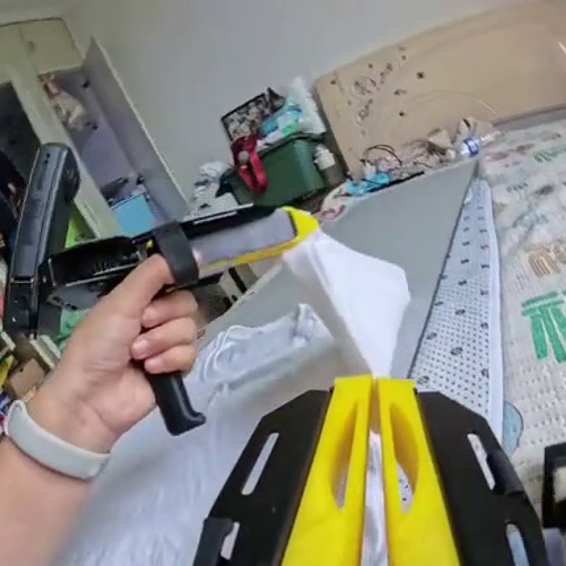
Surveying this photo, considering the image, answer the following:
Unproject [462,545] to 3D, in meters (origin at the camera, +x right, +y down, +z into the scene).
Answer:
(0.032, 0.048, 0.051)

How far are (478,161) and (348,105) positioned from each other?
1.13m

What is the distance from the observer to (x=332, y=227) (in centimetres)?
126.7

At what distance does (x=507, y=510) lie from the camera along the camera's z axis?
0.06 metres

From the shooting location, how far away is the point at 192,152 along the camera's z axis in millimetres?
2685

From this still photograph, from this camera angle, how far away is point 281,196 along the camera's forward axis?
2.25 m

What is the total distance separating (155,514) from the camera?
33.5 cm

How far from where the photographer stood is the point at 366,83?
2.06 metres

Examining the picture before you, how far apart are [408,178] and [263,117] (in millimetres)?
1258

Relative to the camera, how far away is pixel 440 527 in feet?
0.18

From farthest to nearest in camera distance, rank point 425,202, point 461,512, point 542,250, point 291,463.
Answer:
point 425,202, point 542,250, point 291,463, point 461,512

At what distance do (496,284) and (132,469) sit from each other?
529 mm

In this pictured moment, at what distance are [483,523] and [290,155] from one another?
2.22 meters

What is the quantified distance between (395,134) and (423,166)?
0.59 m

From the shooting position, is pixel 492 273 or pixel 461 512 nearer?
pixel 461 512

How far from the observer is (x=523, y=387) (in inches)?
9.53

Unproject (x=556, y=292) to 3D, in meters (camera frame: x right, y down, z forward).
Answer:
(0.284, -0.005, 0.327)

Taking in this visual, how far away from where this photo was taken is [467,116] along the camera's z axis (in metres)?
1.87

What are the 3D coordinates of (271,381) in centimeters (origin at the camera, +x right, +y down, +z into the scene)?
(-1.6, 11.6, 44.4)

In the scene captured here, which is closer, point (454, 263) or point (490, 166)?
point (454, 263)

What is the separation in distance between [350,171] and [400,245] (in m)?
1.66

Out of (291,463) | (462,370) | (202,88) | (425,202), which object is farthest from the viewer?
(202,88)

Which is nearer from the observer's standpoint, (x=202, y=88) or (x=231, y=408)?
(x=231, y=408)
